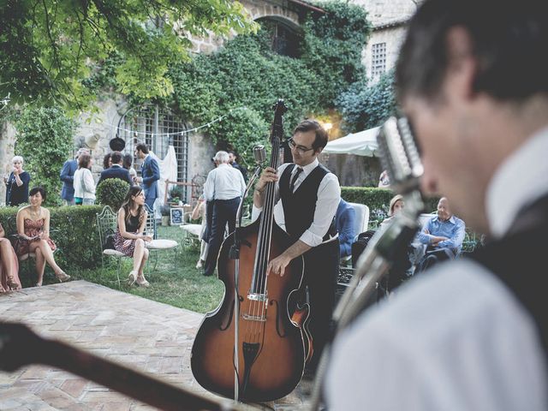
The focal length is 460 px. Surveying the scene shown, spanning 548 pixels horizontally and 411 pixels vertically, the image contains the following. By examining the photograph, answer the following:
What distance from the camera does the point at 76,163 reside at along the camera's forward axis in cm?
872

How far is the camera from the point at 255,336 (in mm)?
2891

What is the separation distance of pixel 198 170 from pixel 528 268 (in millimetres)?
13691

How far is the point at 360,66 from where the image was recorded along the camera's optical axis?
17.1 meters

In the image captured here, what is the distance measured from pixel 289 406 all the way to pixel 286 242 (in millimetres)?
1116

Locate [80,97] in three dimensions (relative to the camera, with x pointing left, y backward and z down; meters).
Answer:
(1.99, -4.77, -1.12)

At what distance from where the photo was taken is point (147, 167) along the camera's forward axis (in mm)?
8383

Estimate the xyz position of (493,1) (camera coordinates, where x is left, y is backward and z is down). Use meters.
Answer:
(-0.23, -0.48, -0.21)

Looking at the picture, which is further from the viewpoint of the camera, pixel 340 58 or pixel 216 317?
pixel 340 58

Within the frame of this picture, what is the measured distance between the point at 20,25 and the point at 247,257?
280cm

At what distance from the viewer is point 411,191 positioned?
29.9 inches

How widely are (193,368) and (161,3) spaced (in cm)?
345

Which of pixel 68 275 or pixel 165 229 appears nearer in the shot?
pixel 68 275

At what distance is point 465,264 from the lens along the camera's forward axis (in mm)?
436

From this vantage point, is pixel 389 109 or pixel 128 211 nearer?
pixel 128 211

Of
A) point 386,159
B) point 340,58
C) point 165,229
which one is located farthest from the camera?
point 340,58

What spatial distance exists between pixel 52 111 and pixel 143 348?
7916 millimetres

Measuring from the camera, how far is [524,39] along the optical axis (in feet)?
1.50

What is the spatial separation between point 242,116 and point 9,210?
831 cm

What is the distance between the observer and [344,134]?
16.9m

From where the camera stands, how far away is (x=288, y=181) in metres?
3.31

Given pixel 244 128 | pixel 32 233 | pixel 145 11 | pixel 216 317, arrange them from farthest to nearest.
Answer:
pixel 244 128
pixel 32 233
pixel 145 11
pixel 216 317

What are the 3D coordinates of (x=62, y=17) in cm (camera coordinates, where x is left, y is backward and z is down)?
(196, -428, -174)
